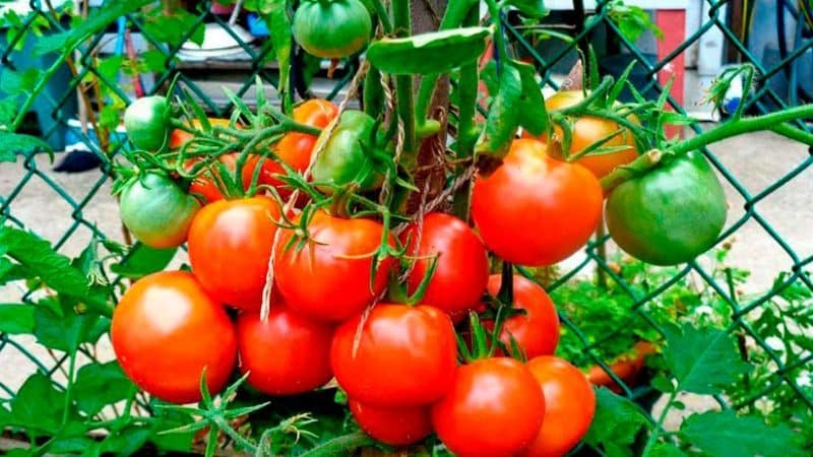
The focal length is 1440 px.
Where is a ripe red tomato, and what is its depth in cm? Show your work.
Pixel: (173, 337)
Endpoints: (133, 284), (214, 393)
Size in pixels = √((214 - 133)² + (393 - 284)²) = 136 px
Physical size ≈ 7.9 cm
Distance from the camera = focal length × physical size / size in pixels = 1440 × 7.9 / 136 = 83.6 cm
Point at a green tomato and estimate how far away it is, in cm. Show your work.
Pixel: (669, 211)
Endpoints: (613, 239), (722, 186)
Size in pixels = √((722 - 613)² + (239 - 186)²) = 121 px
Physical size ≈ 6.8 cm
Distance from the camera = focal length × physical size / size in pixels = 1440 × 6.8 / 121 = 80.9 cm
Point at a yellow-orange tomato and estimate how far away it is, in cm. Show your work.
Pixel: (589, 136)
Endpoints: (545, 106), (628, 162)
Size in pixels = √((628 - 545)² + (162 - 106)²) = 100 px
Physical size ≈ 5.9 cm
Distance from the camera = focal length × physical size / size in pixels = 1440 × 5.9 / 100 = 85.0 cm
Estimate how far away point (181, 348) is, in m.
0.831
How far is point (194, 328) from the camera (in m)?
0.833
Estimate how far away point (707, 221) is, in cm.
81.3
